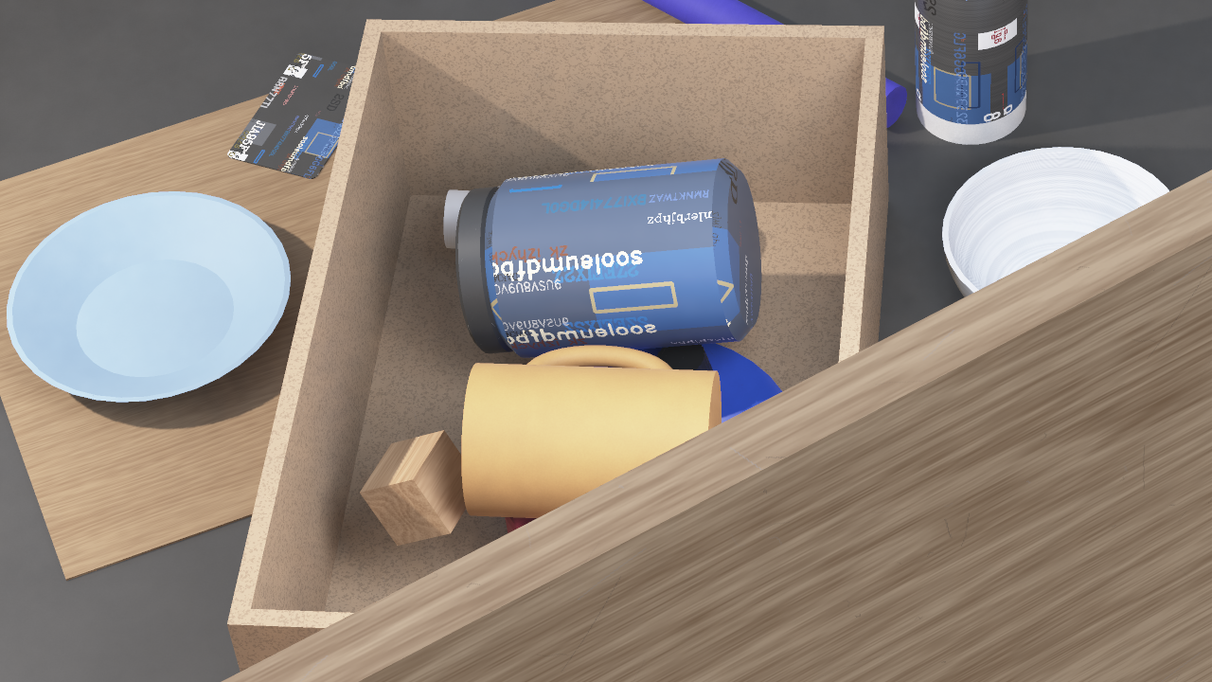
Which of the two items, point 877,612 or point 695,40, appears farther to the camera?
point 695,40

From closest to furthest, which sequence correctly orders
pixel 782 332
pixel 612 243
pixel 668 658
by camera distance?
pixel 668 658, pixel 612 243, pixel 782 332

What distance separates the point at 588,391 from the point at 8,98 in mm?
498

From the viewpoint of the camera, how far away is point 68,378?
1.64m

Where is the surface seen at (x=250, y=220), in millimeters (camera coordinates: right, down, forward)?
(-185, -63, 1700)

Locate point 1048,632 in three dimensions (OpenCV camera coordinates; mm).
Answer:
(135, 89, 1001)

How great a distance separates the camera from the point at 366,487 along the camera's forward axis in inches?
59.15

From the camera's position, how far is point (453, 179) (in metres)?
1.72

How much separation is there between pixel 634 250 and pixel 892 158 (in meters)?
0.24

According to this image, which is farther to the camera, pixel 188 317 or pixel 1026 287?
pixel 188 317

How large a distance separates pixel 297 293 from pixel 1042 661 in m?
0.75

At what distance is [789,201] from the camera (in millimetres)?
1701

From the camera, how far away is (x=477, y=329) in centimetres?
157.2

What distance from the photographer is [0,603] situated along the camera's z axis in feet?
5.16

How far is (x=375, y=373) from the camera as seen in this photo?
1.65 meters

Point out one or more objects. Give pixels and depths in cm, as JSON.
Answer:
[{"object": "card", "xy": [298, 118], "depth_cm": 177.8}, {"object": "mug", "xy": [574, 424], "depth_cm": 145.8}]

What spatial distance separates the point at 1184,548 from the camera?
39.88 inches

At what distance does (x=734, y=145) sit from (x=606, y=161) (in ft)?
0.23
